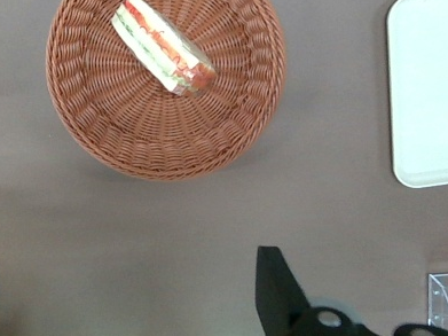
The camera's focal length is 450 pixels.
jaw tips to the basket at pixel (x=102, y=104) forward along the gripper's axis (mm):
440
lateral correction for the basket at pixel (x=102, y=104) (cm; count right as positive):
-6.6
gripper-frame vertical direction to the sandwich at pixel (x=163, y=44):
up
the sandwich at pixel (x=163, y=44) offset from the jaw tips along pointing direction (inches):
13.4
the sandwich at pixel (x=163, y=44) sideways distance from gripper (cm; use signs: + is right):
+1.5
